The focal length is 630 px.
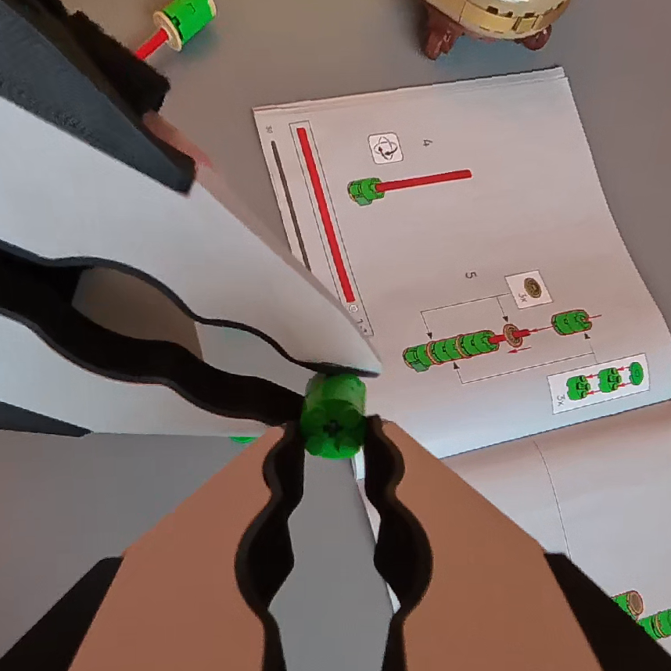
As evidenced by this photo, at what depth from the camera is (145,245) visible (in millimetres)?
132

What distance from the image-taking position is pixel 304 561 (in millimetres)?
272

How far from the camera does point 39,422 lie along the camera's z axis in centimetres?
15.2

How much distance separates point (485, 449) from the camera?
30.5 cm

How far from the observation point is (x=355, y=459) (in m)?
0.288

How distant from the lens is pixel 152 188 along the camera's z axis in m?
0.127

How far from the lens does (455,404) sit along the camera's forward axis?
300mm
